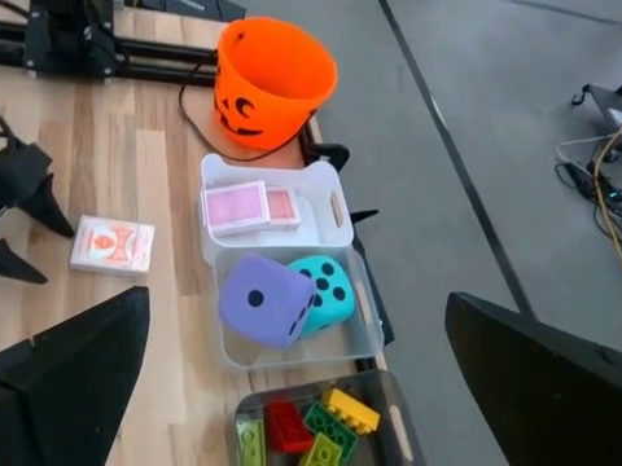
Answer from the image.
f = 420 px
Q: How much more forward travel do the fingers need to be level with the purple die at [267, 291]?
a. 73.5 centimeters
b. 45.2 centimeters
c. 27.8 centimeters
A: c. 27.8 centimeters
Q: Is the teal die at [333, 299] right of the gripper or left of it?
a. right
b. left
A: a. right
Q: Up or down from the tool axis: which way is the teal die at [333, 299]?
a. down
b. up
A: a. down
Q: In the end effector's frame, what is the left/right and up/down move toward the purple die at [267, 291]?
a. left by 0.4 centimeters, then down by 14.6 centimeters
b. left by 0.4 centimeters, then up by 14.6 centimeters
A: a. left by 0.4 centimeters, then down by 14.6 centimeters
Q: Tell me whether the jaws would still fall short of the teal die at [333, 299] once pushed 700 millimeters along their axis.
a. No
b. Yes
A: a. No
